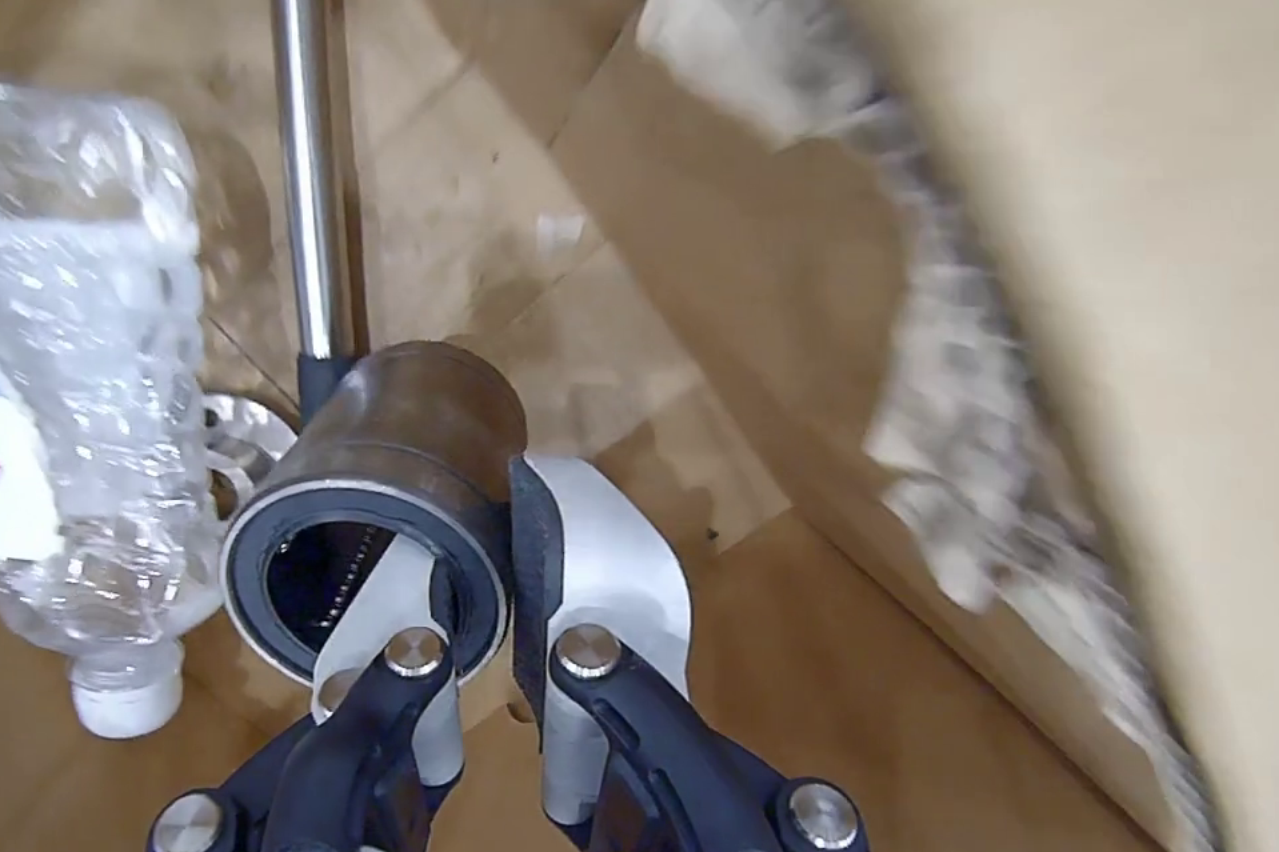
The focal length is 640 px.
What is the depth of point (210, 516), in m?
0.18
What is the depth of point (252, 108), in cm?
17.5
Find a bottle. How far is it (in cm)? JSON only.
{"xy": [48, 212], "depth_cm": 13.6}
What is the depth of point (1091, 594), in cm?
6.5
